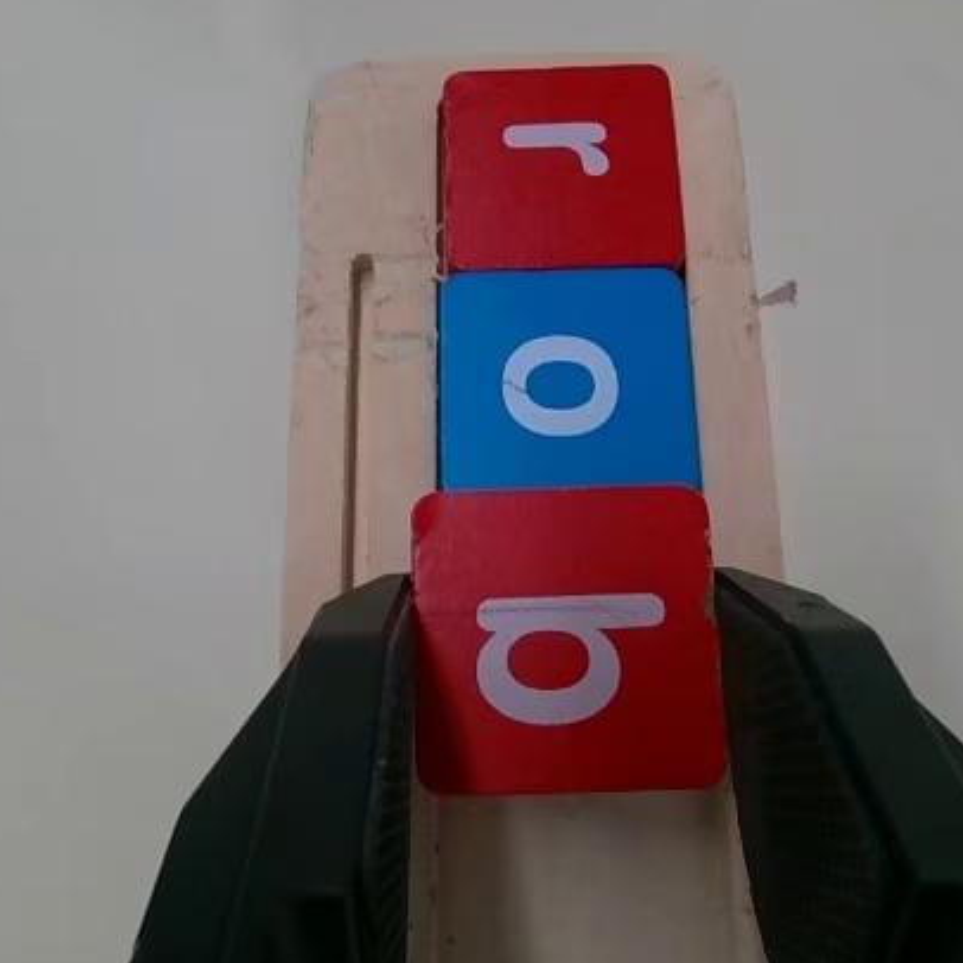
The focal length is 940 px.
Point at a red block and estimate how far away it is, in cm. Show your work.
Location: (563, 601)
Endpoints: (563, 492), (572, 790)
Apparent size = √((572 − 563)² + (790 − 492)²) = 298 px
Actual size ≈ 2.9 cm
Distance = focal length × actual size / apparent size = 940 × 2.9 / 298 = 9.1 cm
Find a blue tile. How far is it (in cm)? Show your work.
Location: (563, 364)
Endpoints: (439, 378), (691, 378)
Apparent size = 691 − 439 = 252 px
Actual size ≈ 3.0 cm
Distance = focal length × actual size / apparent size = 940 × 3.0 / 252 = 11.2 cm
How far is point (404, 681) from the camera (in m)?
0.084
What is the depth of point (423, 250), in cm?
12.1
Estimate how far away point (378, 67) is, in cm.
13.1
